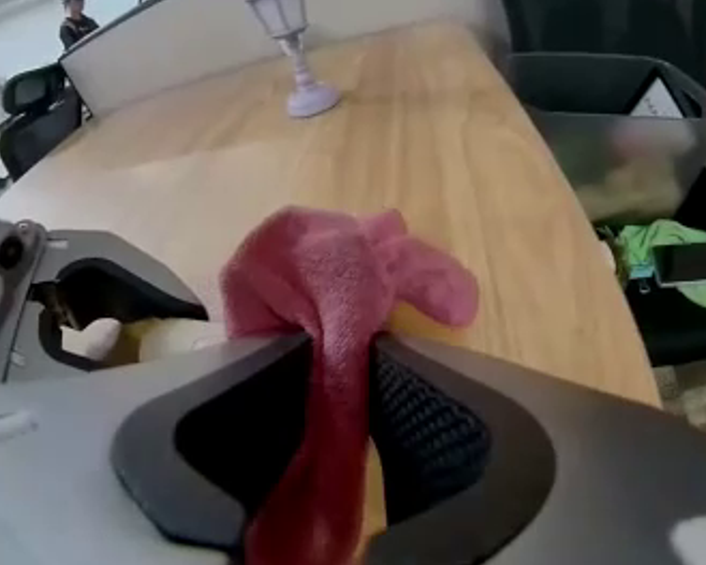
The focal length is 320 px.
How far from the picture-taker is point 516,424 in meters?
0.067

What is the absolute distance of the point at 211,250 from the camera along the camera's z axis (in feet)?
0.919

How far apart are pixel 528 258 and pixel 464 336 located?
6.5 centimetres

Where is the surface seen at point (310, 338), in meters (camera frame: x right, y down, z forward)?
(-0.014, 0.018, 0.109)

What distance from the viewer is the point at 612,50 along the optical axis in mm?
422

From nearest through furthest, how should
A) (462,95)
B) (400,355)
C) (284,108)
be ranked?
(400,355) → (462,95) → (284,108)

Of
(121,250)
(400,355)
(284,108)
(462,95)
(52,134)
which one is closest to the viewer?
(400,355)

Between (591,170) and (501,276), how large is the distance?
1.274 feet

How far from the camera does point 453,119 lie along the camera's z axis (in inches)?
11.71

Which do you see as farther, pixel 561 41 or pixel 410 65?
pixel 561 41

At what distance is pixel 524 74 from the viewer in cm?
49.9

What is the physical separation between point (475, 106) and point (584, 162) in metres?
0.242

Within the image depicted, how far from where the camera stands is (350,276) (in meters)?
0.109

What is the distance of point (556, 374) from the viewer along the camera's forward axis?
0.496 ft

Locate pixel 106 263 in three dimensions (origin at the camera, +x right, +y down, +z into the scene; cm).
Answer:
(-15.9, -0.3, 18.3)

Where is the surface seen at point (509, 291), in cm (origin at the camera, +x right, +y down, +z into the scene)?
(9.1, 0.8, 18.5)

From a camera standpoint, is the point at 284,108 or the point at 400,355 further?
the point at 284,108

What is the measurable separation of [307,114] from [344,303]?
1.187 feet

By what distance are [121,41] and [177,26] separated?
0.219 m

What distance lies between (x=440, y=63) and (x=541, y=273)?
14.57 inches

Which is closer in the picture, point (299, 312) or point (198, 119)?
point (299, 312)

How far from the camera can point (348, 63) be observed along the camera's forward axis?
1.566 ft

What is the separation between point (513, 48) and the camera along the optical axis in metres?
0.501
